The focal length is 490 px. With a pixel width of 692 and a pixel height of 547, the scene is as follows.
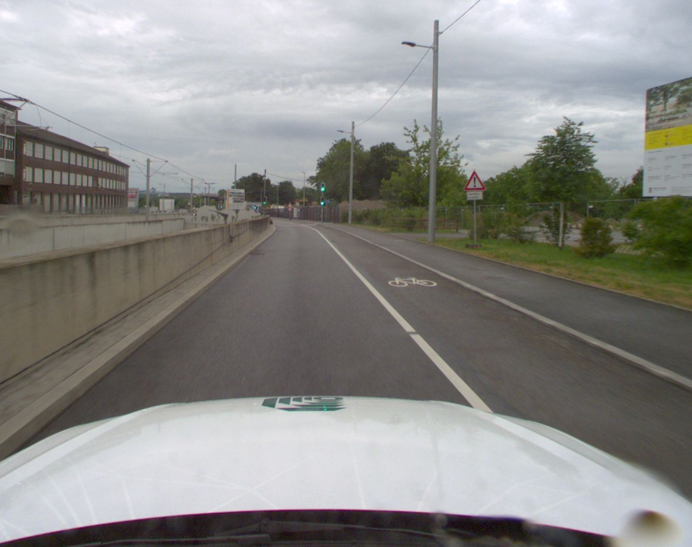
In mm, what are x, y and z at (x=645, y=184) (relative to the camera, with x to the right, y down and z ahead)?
(13977, -4236, 24645)

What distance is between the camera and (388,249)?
1864cm

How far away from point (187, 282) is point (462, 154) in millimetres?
54178

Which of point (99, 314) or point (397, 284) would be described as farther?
point (397, 284)

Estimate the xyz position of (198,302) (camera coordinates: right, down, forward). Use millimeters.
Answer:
(-2492, 472, 8192)

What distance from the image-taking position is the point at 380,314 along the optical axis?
7.49 metres

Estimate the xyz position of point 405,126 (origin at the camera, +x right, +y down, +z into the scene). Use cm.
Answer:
(690, -1741, 5866)

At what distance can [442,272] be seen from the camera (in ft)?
39.7

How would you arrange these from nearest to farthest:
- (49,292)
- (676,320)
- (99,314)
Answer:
(49,292), (99,314), (676,320)

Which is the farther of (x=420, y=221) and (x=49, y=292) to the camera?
(x=420, y=221)

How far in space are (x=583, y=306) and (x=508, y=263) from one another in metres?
6.24

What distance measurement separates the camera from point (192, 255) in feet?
34.3

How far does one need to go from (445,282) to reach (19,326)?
8.13 metres

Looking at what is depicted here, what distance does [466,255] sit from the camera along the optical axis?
1664 centimetres

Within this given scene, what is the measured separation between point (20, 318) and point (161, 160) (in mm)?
52959

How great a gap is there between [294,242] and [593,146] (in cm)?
1293

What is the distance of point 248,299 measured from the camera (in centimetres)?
858

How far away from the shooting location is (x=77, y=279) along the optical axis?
16.4 ft

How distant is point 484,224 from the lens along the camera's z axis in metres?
25.6

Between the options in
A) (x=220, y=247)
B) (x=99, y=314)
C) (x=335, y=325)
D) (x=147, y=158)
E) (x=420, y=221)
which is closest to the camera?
(x=99, y=314)

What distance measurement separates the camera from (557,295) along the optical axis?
8.95m

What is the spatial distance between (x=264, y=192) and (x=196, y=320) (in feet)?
173

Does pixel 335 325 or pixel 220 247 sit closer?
pixel 335 325
